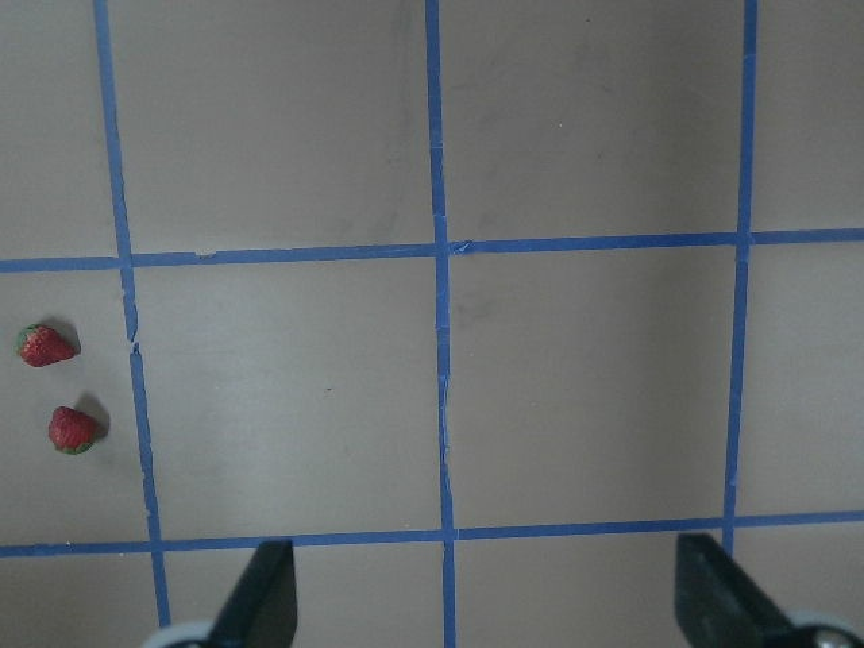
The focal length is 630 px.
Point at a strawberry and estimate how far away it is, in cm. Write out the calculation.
Location: (41, 344)
Edges: (24, 329), (55, 360)
Size in the image = √((55 - 24)² + (360 - 329)²) = 44 px
True size ≈ 3.2 cm
Distance from the camera = focal length × true size / size in the image = 630 × 3.2 / 44 = 45.8 cm
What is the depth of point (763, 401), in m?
0.51
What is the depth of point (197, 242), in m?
0.48
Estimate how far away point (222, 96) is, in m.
0.46
